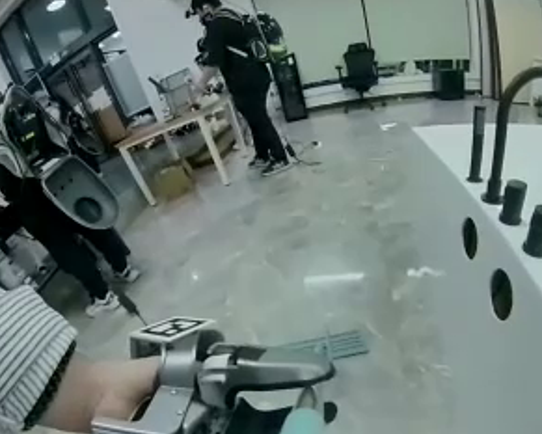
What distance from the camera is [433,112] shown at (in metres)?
3.632

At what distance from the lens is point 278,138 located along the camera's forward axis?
271.8cm

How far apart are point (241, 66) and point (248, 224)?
1.324 metres

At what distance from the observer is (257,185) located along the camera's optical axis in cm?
260.4

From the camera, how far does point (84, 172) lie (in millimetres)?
1477

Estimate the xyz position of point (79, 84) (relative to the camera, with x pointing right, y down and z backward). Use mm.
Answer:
(-4224, -3183, -5808)

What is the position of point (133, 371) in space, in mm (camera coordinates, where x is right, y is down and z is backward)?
(-114, 116, -189)

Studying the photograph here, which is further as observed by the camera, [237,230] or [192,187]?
[192,187]

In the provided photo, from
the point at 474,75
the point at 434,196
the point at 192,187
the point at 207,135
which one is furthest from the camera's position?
the point at 474,75

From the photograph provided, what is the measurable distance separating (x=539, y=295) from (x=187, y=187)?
3.057 meters

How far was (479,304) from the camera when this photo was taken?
1.820 ft

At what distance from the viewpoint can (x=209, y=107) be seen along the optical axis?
2.785 m

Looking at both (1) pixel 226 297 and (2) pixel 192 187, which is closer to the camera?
(1) pixel 226 297

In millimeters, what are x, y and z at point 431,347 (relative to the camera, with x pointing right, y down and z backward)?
(570, 432, -819)

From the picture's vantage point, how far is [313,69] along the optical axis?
5015 millimetres

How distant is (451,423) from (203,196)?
2622mm

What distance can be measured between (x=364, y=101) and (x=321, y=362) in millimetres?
5383

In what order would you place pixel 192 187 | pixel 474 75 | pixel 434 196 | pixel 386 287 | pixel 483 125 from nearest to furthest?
pixel 483 125 < pixel 434 196 < pixel 386 287 < pixel 192 187 < pixel 474 75

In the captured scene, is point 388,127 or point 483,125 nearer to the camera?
point 483,125

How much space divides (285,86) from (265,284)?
4.215 metres

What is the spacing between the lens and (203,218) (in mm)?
2308

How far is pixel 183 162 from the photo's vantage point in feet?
10.265

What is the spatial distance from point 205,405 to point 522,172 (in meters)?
0.936
